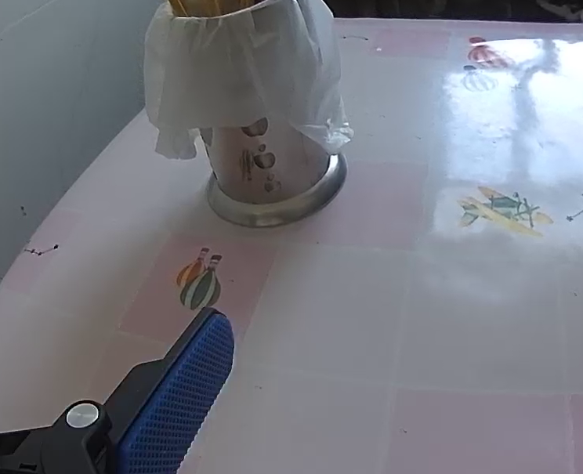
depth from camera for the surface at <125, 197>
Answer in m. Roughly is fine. 0.43
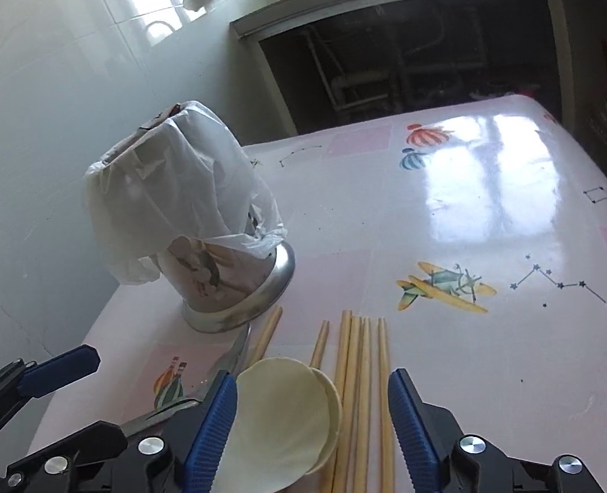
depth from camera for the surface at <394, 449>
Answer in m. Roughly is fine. 0.15
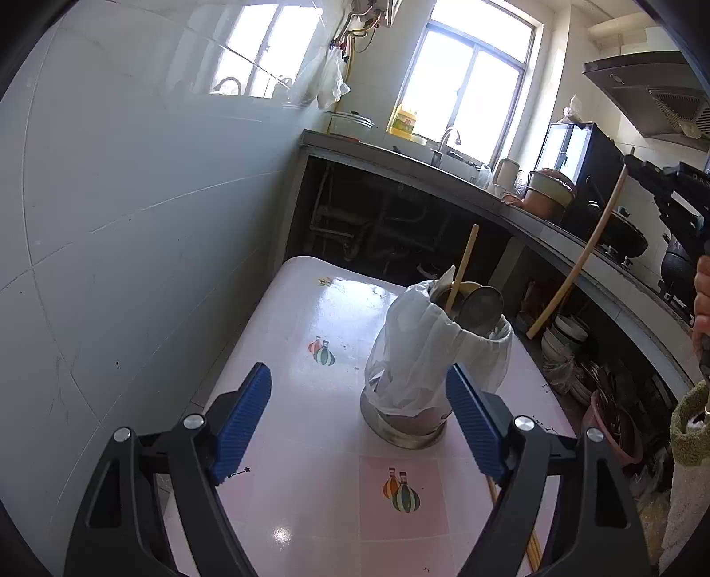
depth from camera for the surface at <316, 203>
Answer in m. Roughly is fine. 1.56
